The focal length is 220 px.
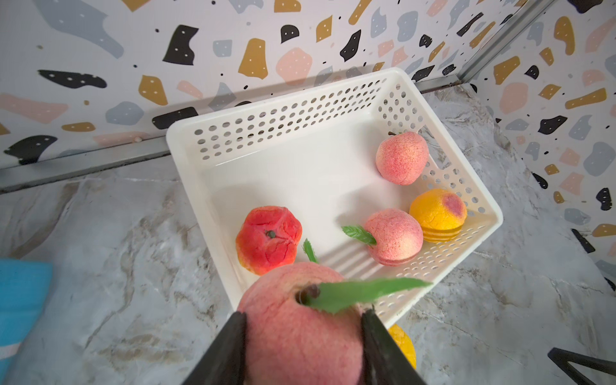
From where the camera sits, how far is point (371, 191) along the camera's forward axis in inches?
13.31

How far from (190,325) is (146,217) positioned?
124mm

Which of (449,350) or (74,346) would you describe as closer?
(74,346)

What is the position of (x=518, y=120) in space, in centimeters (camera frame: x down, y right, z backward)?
(-17.5, 49.7, -50.2)

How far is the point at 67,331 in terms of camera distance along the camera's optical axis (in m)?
0.201

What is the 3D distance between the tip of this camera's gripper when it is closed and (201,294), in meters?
0.189

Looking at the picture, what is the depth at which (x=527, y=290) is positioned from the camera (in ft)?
1.198

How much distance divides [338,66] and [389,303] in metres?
0.323

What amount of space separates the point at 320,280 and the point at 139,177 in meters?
0.269

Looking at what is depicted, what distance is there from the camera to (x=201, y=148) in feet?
0.791

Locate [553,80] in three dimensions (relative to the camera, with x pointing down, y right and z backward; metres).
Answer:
(-0.228, 0.506, -0.440)

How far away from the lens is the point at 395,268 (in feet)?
0.973

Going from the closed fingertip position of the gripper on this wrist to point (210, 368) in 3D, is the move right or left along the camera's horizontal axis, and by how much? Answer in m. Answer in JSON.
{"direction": "left", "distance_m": 0.028}

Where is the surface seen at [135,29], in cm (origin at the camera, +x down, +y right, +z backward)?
(-14.0, -14.7, -18.9)

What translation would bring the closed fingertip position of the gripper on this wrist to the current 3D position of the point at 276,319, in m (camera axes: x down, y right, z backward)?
(-0.006, -0.011, 0.009)

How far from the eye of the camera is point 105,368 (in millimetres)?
200

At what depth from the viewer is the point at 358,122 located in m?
0.376

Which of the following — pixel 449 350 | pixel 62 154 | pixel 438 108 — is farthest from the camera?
pixel 438 108

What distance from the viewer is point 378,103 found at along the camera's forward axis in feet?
1.214

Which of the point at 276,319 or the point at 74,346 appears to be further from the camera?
the point at 74,346

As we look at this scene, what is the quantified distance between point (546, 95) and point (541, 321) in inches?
16.56

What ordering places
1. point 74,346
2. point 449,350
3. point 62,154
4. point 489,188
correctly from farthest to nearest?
point 489,188 → point 449,350 → point 62,154 → point 74,346

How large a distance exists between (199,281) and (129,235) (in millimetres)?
89

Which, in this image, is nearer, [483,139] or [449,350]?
[449,350]

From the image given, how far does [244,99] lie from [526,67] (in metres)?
0.598

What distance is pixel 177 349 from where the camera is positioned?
0.717 feet

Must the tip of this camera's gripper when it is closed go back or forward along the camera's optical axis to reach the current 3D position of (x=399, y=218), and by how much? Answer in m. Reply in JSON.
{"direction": "forward", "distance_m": 0.166}
